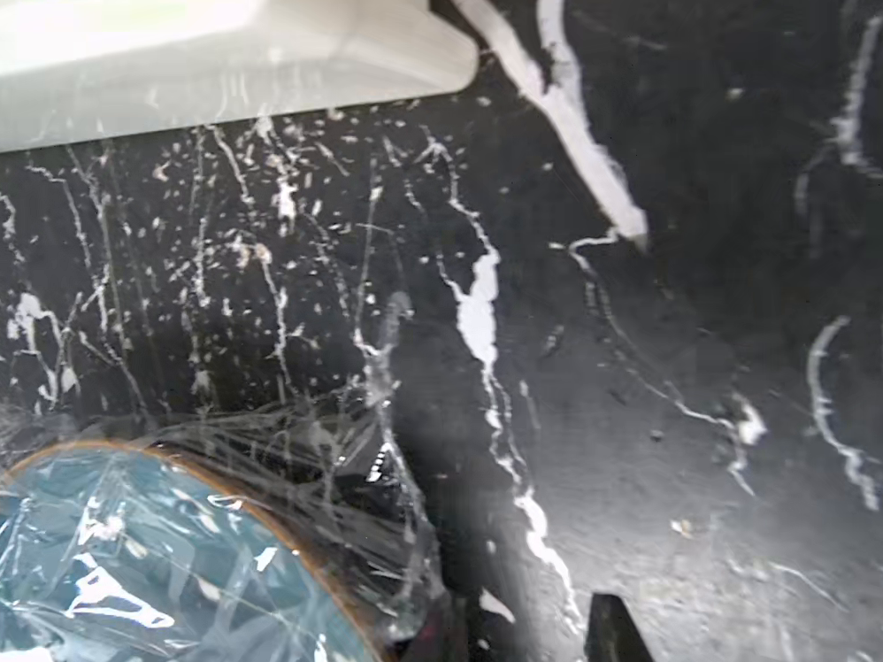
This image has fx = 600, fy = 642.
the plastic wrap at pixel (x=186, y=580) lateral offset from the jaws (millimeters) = left 106
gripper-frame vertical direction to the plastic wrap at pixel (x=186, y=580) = down
